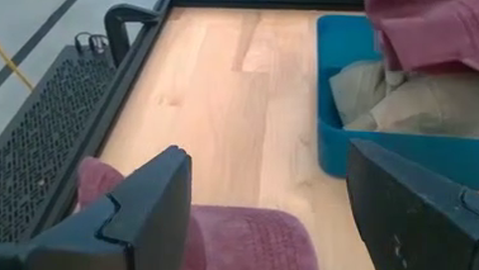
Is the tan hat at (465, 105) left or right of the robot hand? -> Right.
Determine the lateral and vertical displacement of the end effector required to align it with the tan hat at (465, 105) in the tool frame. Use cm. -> 18.2 cm right and 7.6 cm down.
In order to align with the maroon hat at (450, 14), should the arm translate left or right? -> Right.
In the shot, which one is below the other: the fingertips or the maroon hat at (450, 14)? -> The fingertips.
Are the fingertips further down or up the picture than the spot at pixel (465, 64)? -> Down.
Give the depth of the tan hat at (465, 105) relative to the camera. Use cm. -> Approx. 33.0 cm.
